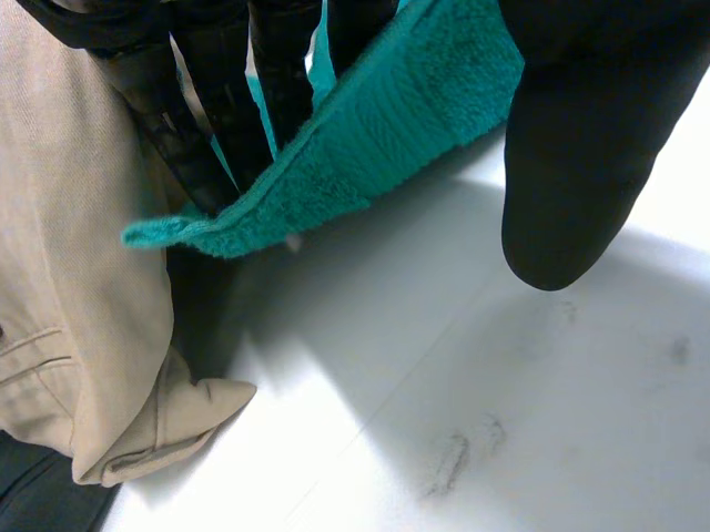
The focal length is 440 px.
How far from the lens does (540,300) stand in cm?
11.4

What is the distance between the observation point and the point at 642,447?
0.084 metres

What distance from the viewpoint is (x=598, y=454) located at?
88mm

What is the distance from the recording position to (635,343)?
9.5 centimetres

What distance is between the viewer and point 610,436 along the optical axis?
8.8 cm

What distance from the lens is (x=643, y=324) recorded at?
3.76 inches

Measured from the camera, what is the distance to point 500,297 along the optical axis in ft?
0.399
